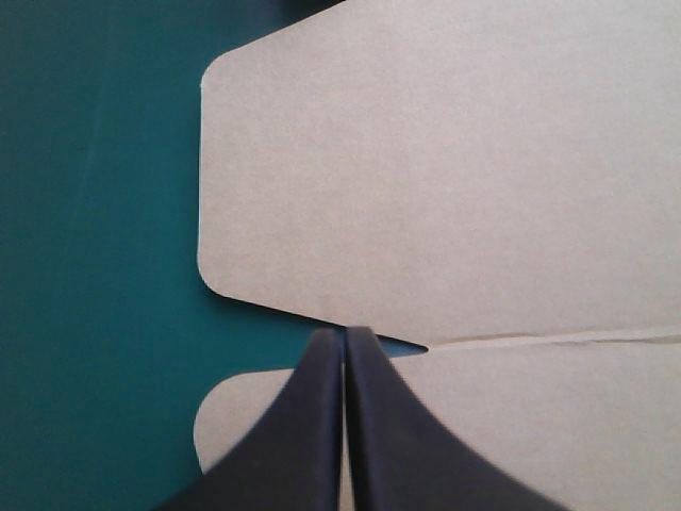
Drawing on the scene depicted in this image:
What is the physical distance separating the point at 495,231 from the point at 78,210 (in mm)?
189

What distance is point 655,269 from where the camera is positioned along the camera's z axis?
0.20 meters

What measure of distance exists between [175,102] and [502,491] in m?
0.24

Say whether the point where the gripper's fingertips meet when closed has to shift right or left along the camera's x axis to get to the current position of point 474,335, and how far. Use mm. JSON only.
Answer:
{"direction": "right", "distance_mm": 50}

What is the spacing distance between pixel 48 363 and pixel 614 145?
25.2 centimetres

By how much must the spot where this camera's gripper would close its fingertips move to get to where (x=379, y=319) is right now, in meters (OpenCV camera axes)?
(0.015, 0.004, 0.087)

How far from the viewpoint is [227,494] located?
6.1 cm

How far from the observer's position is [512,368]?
0.632ft

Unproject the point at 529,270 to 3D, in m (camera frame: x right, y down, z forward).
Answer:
(0.074, 0.016, 0.204)

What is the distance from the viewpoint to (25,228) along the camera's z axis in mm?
250

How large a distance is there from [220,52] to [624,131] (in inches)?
7.48

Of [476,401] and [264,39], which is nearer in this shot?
[476,401]

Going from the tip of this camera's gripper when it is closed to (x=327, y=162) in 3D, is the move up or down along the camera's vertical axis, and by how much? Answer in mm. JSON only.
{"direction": "up", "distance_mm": 62}

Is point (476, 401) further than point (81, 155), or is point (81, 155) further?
point (81, 155)

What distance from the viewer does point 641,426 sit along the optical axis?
0.589ft

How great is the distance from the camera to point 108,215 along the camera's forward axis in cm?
24.5

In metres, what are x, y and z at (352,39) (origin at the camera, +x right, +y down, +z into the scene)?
(0.008, -0.092, 0.256)

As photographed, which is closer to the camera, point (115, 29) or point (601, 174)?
point (601, 174)

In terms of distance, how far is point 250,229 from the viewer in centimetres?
23.0

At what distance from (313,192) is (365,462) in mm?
169

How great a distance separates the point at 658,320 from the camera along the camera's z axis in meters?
0.19

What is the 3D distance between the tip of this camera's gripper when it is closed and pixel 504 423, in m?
0.10

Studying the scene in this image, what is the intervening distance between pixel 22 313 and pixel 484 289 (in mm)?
199

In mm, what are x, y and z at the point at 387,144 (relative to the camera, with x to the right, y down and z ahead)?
(23, -38, 234)

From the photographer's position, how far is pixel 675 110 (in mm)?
217
